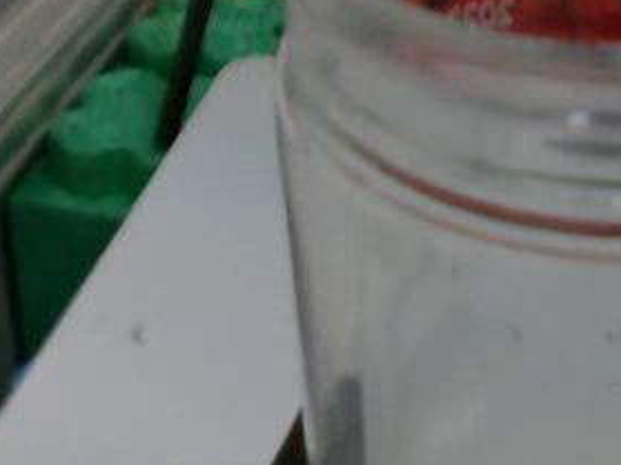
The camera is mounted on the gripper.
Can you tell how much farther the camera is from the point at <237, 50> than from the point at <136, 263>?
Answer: 316 millimeters
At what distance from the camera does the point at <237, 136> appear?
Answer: 800 millimeters
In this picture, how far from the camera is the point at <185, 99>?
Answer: 877 millimeters
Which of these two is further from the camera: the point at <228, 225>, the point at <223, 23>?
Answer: the point at <223, 23>
